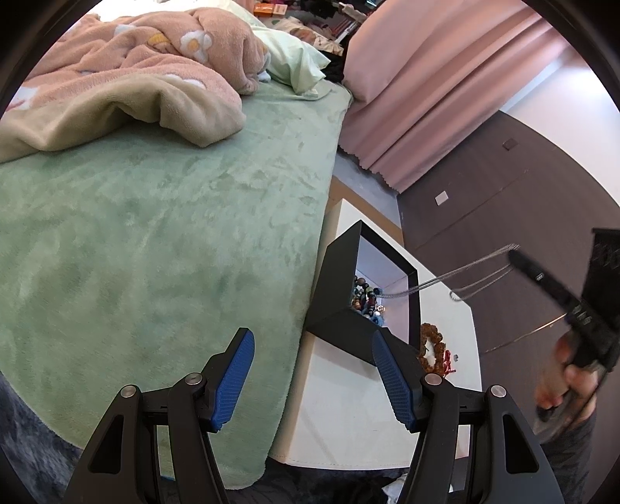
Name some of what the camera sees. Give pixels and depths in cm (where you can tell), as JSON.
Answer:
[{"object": "pale green pillow", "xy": [295, 62]}, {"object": "bed", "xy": [155, 233], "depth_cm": 17.1}, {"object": "rumpled pink flowered blanket", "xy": [135, 77]}]

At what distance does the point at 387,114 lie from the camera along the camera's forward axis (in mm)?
1264

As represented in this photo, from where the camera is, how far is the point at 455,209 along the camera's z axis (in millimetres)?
1175

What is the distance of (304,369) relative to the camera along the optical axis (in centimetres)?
19.8

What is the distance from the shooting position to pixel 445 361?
31.5cm

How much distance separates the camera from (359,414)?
0.663 ft

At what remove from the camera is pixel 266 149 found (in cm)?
32.4

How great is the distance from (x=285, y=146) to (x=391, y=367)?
0.376 meters

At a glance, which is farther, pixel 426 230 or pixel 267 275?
pixel 426 230

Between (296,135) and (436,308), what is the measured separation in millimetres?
422

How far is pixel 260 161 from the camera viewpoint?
11.77 inches

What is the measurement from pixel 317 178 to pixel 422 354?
311 millimetres

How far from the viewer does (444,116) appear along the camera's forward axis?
115.4 centimetres

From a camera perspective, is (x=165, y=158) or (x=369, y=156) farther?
(x=369, y=156)

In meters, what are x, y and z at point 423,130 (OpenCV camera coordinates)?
(0.752, -0.936, 1.281)

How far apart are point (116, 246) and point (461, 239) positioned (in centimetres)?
130.6

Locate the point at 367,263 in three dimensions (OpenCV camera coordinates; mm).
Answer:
(68, -8, 282)

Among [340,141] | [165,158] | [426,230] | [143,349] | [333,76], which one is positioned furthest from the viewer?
[340,141]
